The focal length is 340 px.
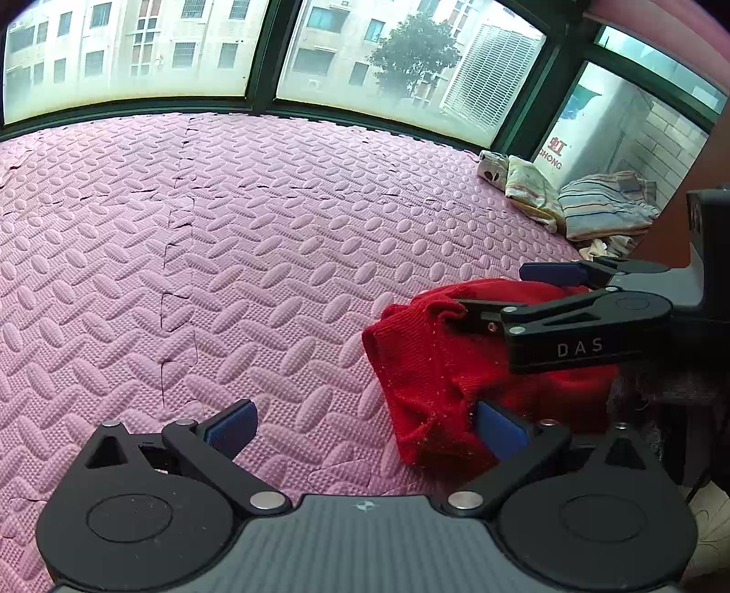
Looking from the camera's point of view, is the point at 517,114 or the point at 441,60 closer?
the point at 441,60

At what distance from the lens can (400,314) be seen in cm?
16.8

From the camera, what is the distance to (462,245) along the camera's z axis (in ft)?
1.223

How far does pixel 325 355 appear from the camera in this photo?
215 mm

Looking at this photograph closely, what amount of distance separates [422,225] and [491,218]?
159 millimetres

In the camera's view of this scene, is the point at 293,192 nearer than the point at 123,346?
No

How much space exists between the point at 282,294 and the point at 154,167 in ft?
0.815

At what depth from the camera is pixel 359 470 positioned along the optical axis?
0.169 metres

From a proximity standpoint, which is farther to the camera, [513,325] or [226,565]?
[513,325]

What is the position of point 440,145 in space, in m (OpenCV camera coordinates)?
(0.166, -0.396, 0.679)

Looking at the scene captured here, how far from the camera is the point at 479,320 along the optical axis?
163 mm

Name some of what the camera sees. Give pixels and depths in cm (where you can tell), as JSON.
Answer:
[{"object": "window", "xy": [388, 59]}, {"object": "red knitted garment", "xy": [437, 366], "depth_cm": 16.0}, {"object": "pink foam mat", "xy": [229, 229], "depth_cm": 26.8}]

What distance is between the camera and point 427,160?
1.834 feet

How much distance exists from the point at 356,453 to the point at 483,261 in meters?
0.271

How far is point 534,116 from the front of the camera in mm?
666

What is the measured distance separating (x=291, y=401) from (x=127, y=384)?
0.321 feet

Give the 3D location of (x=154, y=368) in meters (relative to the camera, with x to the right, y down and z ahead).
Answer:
(-0.123, 0.027, 0.167)

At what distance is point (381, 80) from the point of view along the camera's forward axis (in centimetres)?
57.3
